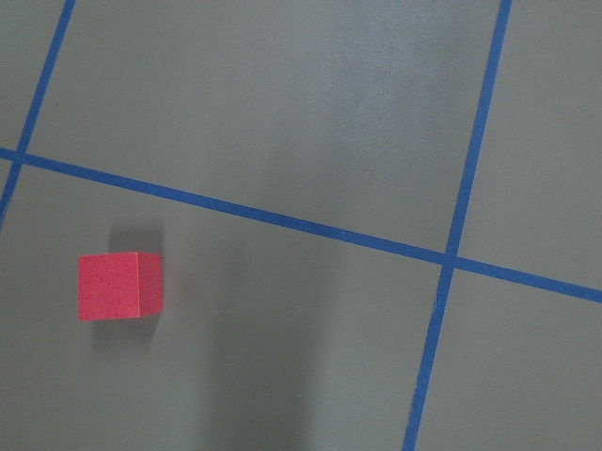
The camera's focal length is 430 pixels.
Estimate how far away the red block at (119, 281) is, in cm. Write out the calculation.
Actual span ~ 5.0 cm
Edge pixels: (118, 253), (121, 318)
Span in pixels = sqrt((121 - 118)**2 + (318 - 253)**2) = 65 px
Depth = focal length * actual span / span in pixels = 430 * 5.0 / 65 = 33.1 cm
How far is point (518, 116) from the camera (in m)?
0.382
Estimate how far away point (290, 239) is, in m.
0.382
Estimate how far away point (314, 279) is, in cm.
37.8
